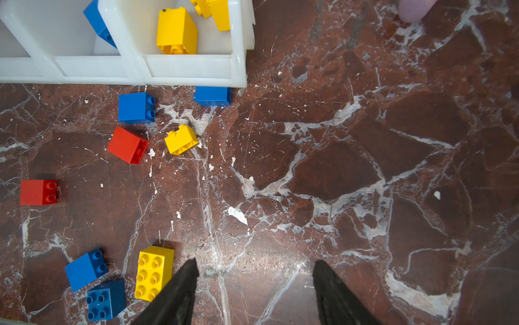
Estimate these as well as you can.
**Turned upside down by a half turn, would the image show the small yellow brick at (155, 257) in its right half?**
yes

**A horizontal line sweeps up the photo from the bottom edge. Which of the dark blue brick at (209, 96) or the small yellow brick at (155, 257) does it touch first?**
the small yellow brick

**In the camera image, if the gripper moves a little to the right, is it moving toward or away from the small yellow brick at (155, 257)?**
away from

